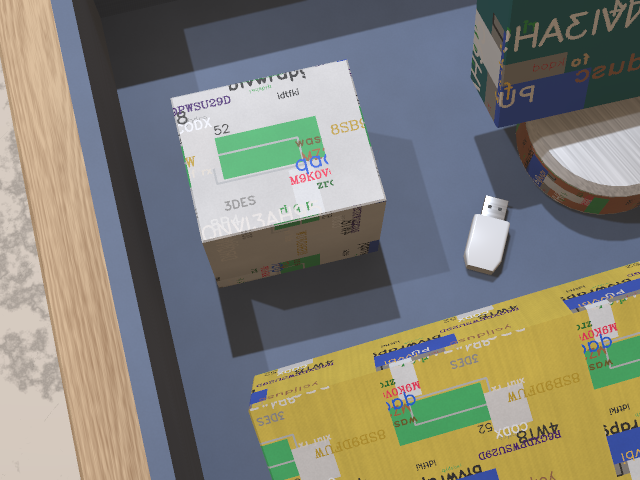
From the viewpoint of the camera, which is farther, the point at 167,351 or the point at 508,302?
the point at 167,351

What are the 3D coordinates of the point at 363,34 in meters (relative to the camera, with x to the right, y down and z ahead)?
(0.024, -0.113, 0.571)

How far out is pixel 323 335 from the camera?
521 millimetres

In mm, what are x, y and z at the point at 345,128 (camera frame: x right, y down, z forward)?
(11, -50, 469)

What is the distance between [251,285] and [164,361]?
88 mm

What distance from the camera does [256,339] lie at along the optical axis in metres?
0.520

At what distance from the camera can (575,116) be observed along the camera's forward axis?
0.518 metres

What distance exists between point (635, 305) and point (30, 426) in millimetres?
896

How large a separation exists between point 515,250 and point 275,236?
0.448ft

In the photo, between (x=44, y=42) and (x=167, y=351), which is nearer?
(x=167, y=351)

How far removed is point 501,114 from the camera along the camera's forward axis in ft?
1.611

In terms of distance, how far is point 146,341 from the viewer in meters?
0.404

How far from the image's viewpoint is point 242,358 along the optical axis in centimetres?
51.8

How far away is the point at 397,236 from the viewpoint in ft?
1.760

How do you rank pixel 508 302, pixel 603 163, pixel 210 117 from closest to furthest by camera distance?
pixel 508 302
pixel 210 117
pixel 603 163

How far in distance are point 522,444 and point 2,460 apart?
0.866 meters

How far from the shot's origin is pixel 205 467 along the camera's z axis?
502 millimetres
